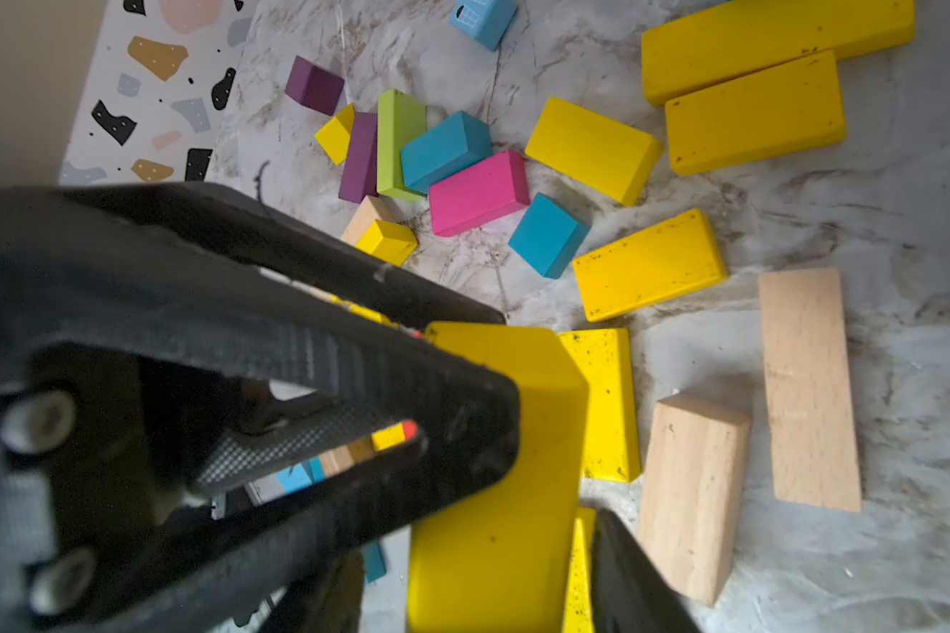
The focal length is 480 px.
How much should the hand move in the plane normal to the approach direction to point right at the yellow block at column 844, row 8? 12.7 centimetres right, then 8.7 centimetres up
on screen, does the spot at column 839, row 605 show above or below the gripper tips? Below
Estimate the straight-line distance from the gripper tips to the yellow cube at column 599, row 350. Approx. 13.0 centimetres
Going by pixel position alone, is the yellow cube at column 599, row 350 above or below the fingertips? Above
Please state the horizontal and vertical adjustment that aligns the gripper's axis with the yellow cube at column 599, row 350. 5.2 centimetres right, then 3.9 centimetres down
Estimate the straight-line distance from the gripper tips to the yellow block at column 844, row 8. Approx. 19.9 centimetres
